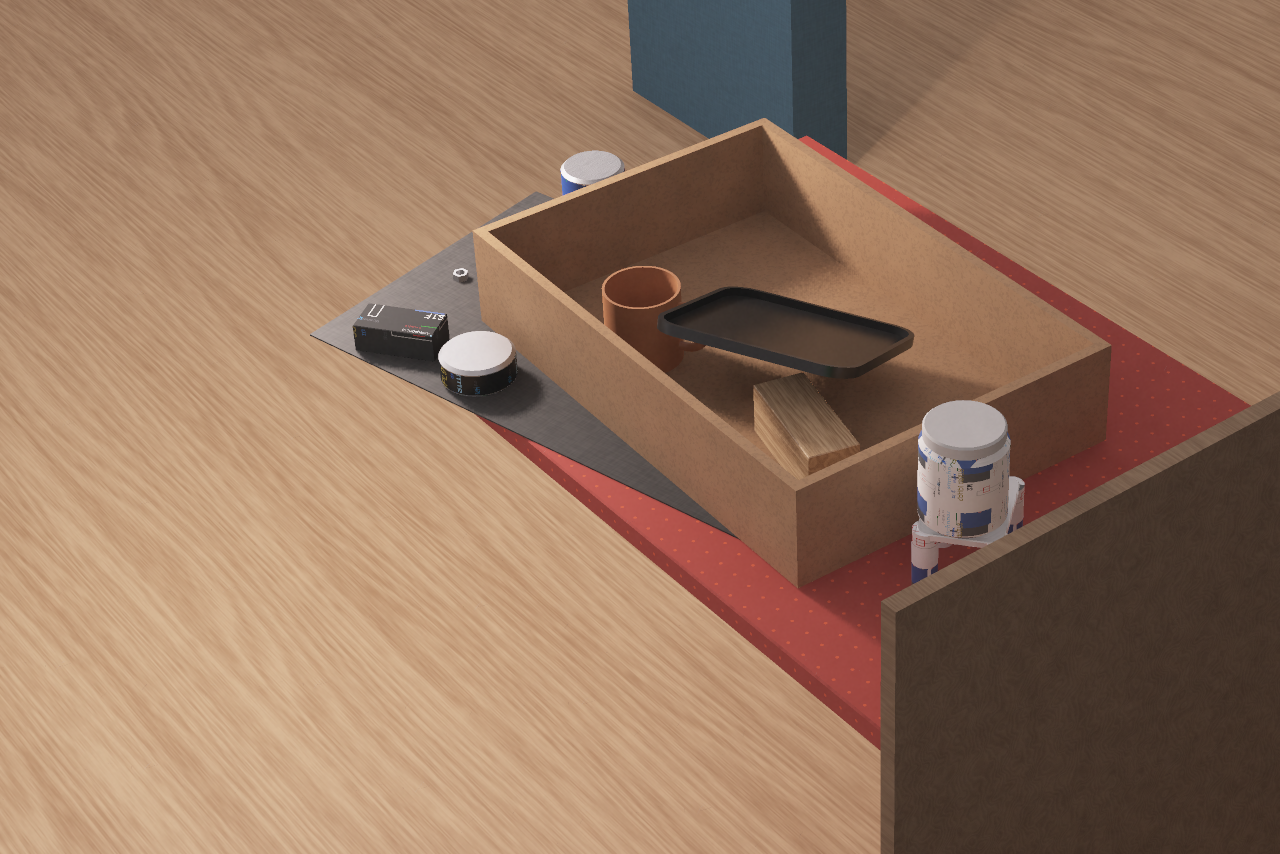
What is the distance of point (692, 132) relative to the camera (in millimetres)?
5088

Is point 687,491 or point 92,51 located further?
point 92,51

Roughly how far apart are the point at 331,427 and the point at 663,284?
4.980 ft

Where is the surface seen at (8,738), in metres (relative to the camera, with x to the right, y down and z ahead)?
(-0.892, 0.440, 3.801)

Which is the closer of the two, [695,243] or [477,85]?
[695,243]

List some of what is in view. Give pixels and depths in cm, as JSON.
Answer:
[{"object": "block", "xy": [800, 426], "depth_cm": 274.8}, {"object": "can", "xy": [478, 364], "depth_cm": 291.8}]

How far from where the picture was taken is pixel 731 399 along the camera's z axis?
2896 millimetres

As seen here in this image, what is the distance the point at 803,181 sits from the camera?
122.26 inches

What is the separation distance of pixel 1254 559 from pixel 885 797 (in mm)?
467

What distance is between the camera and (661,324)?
2.79 m

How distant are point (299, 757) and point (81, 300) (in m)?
1.30

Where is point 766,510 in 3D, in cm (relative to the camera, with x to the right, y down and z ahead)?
(12.4, 8.2, 263.3)

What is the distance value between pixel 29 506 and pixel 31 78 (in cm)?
144.4

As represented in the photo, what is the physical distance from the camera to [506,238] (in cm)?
299.7

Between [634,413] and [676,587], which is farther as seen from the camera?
[676,587]

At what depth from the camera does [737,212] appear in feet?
10.44

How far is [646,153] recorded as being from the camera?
16.513ft

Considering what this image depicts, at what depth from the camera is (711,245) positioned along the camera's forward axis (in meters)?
3.15
